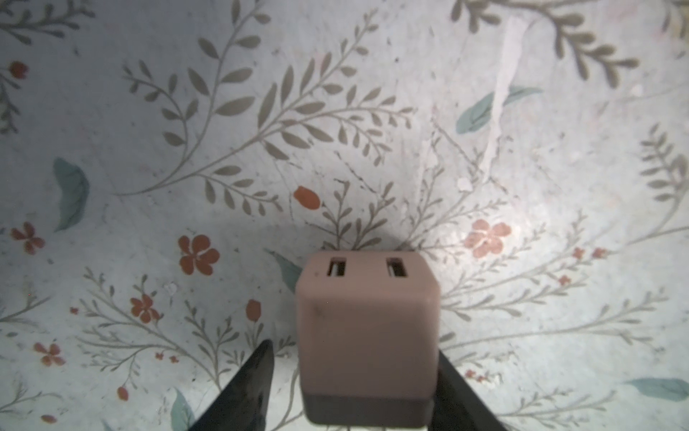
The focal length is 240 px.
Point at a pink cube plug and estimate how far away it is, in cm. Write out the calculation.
Pixel: (366, 336)
Opposite edges: (298, 337), (438, 340)
Size in pixels = sqrt((438 - 298)^2 + (340 - 337)^2) = 140 px
True size ≈ 3.8 cm
Depth = focal length * true size / size in pixels = 240 * 3.8 / 140 = 6.5 cm
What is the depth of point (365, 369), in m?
0.07
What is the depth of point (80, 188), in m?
0.09
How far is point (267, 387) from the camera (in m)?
0.09
